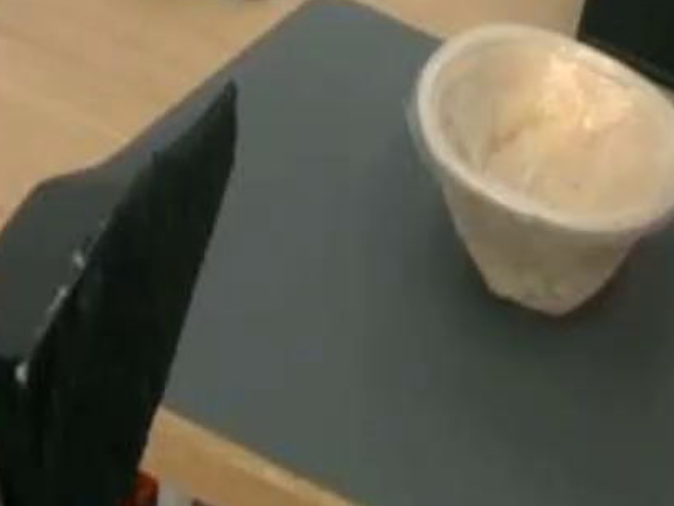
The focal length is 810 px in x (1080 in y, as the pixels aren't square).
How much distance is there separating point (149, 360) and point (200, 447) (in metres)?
0.218

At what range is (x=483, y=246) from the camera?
378mm

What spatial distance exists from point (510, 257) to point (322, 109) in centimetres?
18.8

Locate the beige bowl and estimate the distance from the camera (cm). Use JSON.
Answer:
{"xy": [554, 172], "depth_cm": 46.7}

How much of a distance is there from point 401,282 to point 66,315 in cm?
32.5

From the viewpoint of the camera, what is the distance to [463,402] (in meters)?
0.356

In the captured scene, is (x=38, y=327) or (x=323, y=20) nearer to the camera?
(x=38, y=327)

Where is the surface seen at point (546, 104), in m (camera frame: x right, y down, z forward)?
(0.131, -0.069, 0.485)

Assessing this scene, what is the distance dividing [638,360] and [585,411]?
5.4 cm

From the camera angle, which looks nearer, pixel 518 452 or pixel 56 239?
pixel 56 239

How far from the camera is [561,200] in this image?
1.485 feet

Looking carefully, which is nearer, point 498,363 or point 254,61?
point 498,363

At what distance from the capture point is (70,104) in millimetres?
473

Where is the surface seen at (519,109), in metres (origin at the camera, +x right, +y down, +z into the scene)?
(0.113, -0.066, 0.481)

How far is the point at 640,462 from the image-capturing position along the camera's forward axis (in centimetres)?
34.7

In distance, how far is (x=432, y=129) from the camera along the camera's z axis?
0.370 m

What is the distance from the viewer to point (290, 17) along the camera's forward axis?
615 mm

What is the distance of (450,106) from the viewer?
0.427 m
